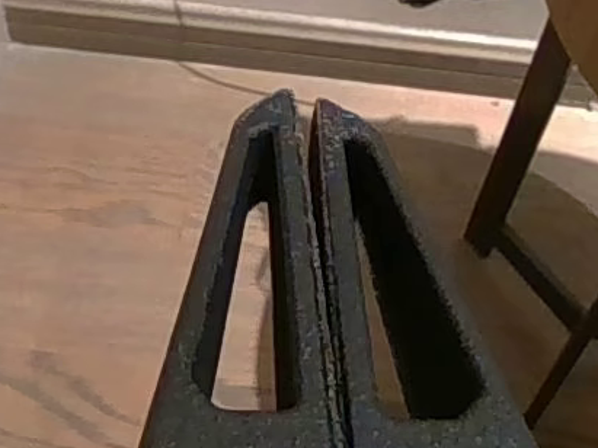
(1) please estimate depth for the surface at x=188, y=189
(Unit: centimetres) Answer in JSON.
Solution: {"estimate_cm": 92.3}
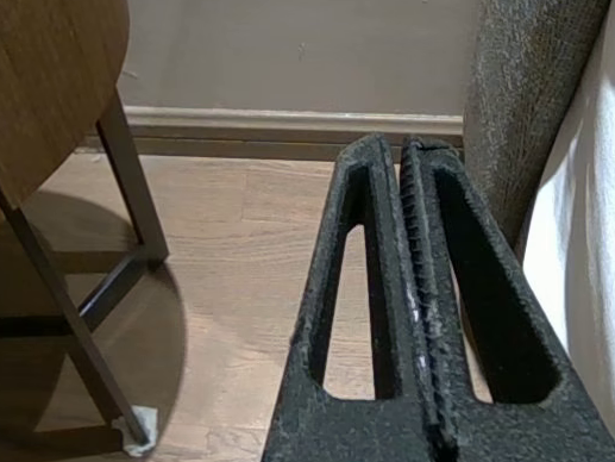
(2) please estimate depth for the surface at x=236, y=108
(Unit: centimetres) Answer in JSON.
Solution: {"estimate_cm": 88.3}
